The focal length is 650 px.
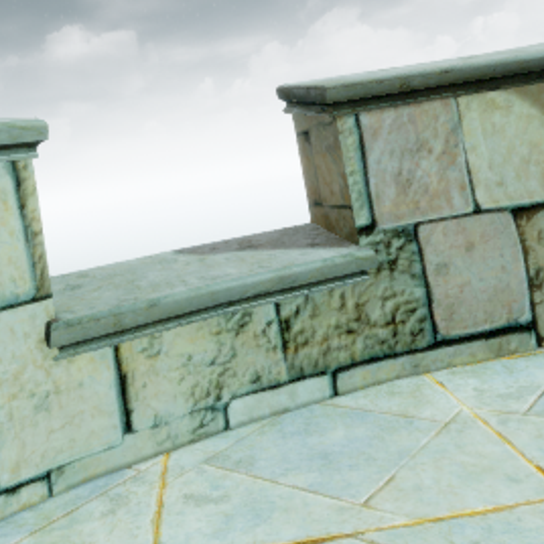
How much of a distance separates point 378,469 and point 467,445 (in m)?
0.35

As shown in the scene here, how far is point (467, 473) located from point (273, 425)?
2.91 feet

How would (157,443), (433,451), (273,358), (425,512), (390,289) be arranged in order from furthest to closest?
1. (390,289)
2. (273,358)
3. (157,443)
4. (433,451)
5. (425,512)

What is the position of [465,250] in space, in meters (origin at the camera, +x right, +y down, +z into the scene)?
(0.93, -0.14, 3.35)

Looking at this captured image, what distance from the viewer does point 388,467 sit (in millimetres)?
2516

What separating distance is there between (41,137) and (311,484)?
160 cm

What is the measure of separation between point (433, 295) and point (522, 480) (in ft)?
3.79

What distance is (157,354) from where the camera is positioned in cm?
284

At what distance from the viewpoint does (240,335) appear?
3.03 m

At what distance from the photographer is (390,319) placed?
3322 mm

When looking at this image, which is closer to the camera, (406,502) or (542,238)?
(406,502)

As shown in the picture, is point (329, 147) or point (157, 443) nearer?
point (157, 443)

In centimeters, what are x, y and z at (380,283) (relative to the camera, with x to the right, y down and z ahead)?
(50, 2, 329)

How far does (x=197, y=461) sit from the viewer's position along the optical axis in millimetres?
2765

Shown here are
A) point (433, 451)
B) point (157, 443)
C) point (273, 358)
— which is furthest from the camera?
point (273, 358)

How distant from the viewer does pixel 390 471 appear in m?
2.49

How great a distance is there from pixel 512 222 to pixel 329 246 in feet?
3.00

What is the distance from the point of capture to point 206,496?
2.48 m

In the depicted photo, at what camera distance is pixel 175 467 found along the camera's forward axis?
2.74 m

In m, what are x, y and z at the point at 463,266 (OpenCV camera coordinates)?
(0.92, -0.06, 3.36)

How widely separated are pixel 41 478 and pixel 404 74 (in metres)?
2.36

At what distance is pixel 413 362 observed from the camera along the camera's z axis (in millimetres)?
3375

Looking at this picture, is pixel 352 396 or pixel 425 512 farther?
pixel 352 396
